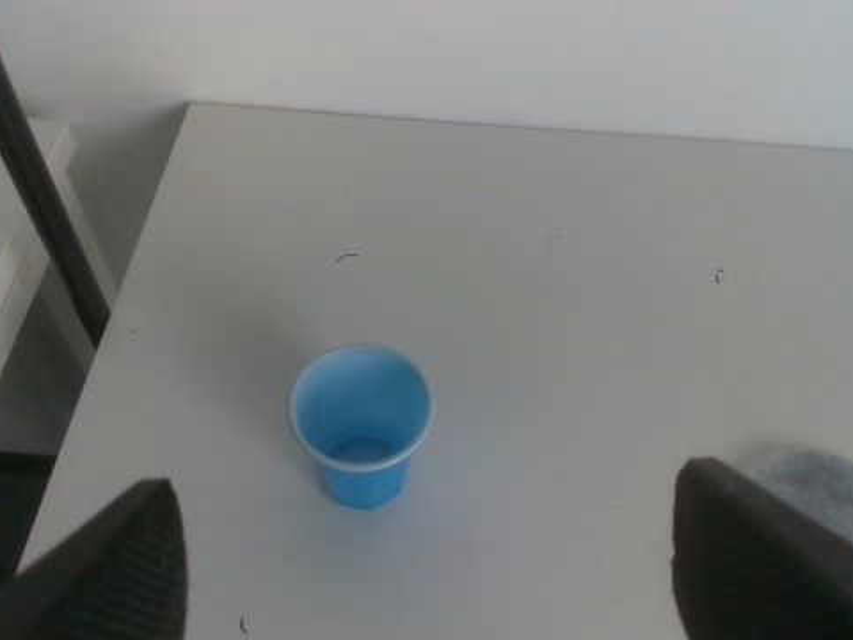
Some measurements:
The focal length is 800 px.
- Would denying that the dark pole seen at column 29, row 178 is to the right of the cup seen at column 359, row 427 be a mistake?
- no
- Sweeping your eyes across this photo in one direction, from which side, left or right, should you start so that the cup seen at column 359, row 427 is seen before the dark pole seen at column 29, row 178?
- right
